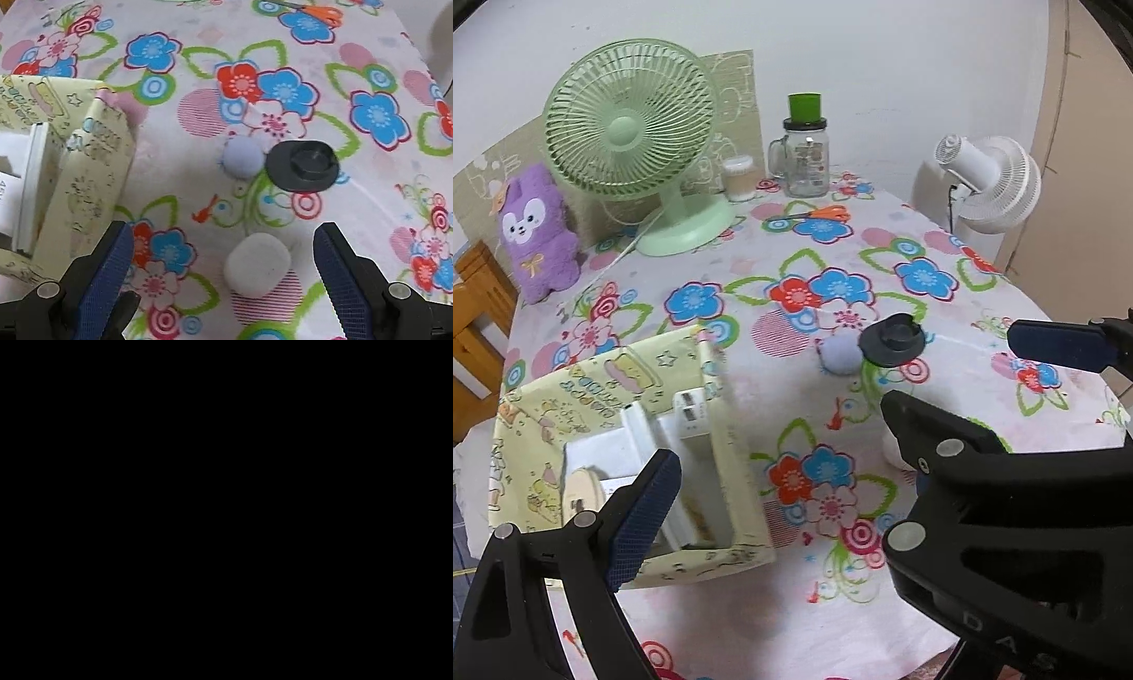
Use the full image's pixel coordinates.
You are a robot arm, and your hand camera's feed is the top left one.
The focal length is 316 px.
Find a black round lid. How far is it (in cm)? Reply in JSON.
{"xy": [302, 166], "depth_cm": 27.9}
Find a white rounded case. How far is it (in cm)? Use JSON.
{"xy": [257, 264], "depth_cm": 23.0}
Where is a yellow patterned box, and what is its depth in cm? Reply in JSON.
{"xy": [93, 185], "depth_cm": 21.2}
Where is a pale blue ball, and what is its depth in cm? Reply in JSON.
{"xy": [243, 157], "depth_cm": 29.1}
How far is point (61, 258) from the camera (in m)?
0.173
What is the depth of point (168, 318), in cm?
22.3
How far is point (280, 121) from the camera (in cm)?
32.3
